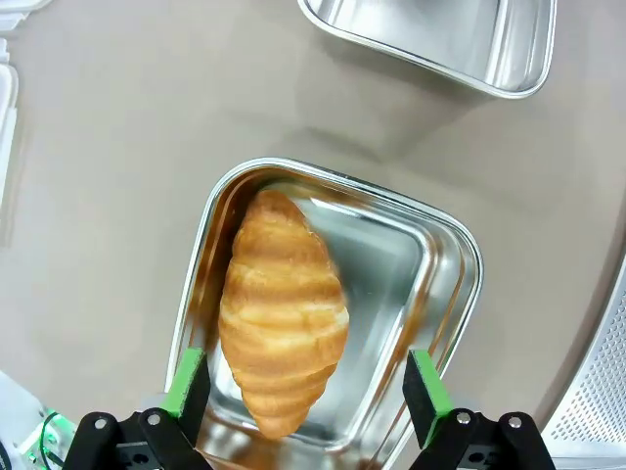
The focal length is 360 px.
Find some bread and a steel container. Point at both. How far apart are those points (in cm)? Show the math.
Bread: at (283, 313), depth ≈ 16.8 cm
Steel container: at (460, 264), depth ≈ 16.0 cm
Difference in the image plane ≈ 8.8 cm
Depth difference = 16.8 - 16.0 = 0.8 cm
Distance = √(difference in the image plane² + depth difference²) = √(8.8² + 0.8²) = 8.8 cm
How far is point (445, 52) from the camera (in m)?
0.177
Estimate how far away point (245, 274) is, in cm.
17.0
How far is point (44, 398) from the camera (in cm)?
25.1
